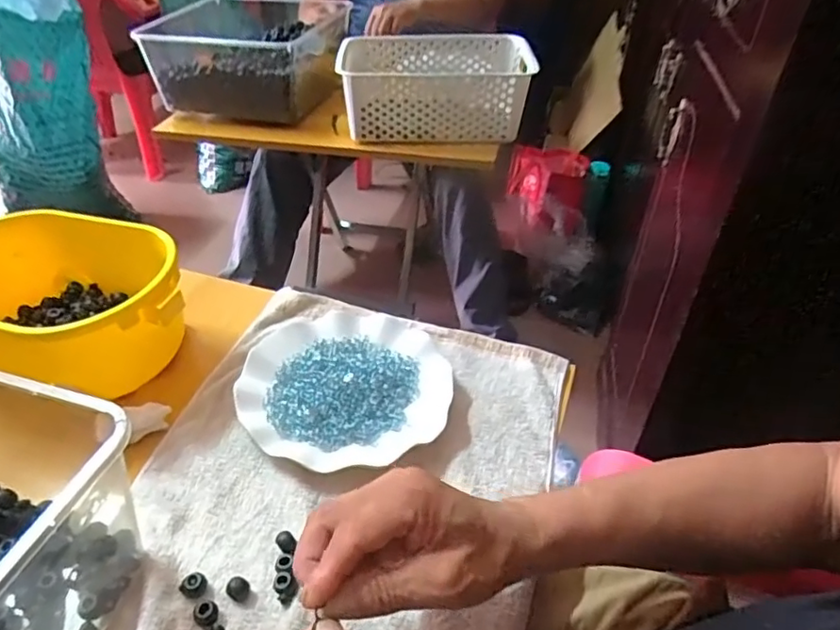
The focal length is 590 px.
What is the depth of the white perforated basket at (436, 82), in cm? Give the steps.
Endpoints: (335, 66), (539, 67)
Physical size ≈ 34.4 cm
Apparent size = √((539 - 335)² + (67 - 66)²) = 204 px
Distance = focal length · physical size / apparent size = 590 · 34.4 / 204 = 99.5 cm
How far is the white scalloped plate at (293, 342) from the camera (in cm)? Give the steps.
Endpoints: (232, 391), (454, 391)
Physical size ≈ 19.7 cm
Apparent size = 454 - 232 = 222 px
Distance = focal length · physical size / apparent size = 590 · 19.7 / 222 = 52.4 cm
